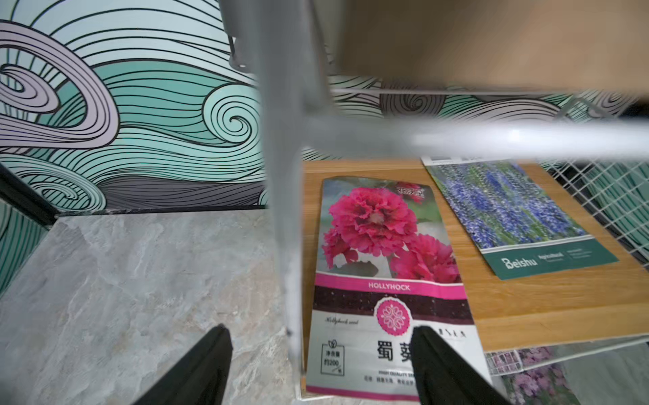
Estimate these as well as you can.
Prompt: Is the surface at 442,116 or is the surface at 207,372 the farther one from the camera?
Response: the surface at 442,116

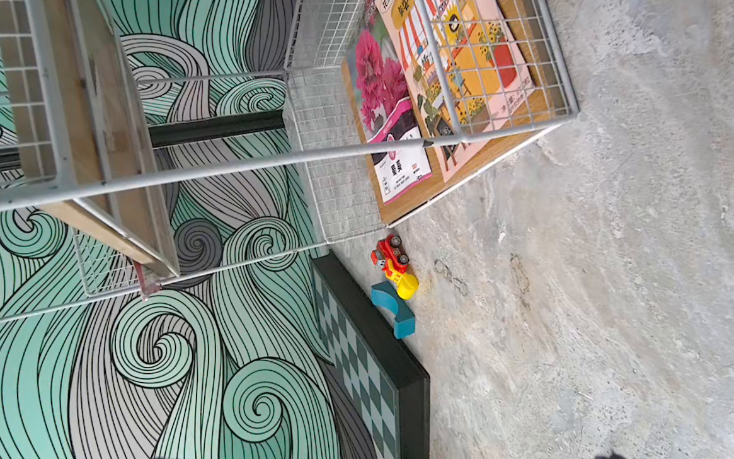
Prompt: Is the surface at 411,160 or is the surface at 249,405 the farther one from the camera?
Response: the surface at 249,405

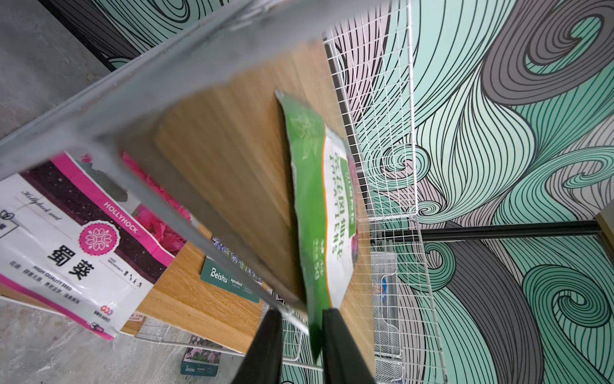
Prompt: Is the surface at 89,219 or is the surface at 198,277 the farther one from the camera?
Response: the surface at 198,277

